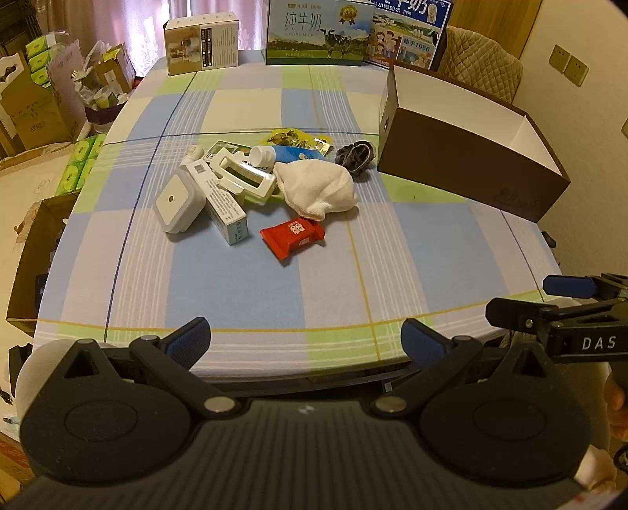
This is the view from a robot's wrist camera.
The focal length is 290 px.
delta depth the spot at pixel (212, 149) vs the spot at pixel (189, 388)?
approx. 32.7 cm
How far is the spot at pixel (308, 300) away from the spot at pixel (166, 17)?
approx. 170.4 cm
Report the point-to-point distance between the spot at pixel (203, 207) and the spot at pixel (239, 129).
approx. 21.8 cm
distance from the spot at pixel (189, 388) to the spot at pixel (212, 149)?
approx. 38.8 cm
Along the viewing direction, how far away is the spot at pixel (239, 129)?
approx. 47.5 cm
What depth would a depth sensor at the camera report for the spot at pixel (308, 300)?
approx. 31.2 cm
